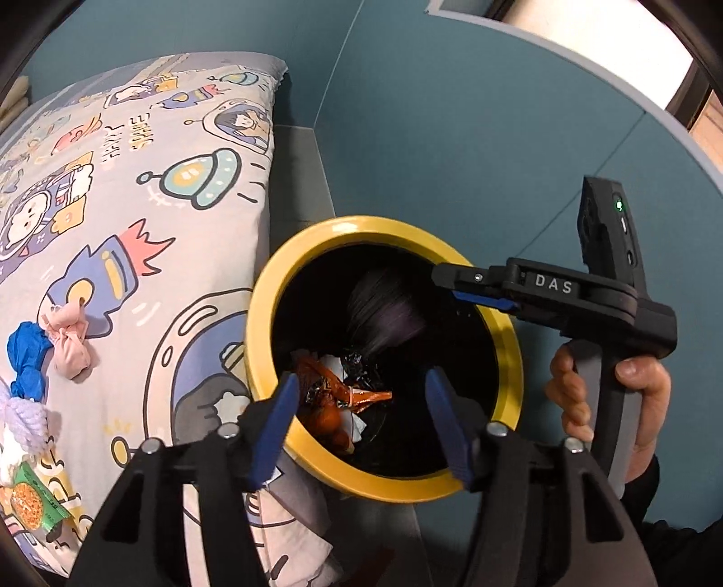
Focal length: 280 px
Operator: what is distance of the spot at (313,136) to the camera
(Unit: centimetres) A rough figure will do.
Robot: 139
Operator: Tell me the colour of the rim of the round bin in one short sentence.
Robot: The rim of the bin is yellow.
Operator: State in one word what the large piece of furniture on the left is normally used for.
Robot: Sleeping
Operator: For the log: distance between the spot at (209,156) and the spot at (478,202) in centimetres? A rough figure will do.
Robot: 46
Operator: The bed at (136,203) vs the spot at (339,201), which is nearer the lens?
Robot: bed at (136,203)
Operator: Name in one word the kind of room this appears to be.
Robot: Bedroom
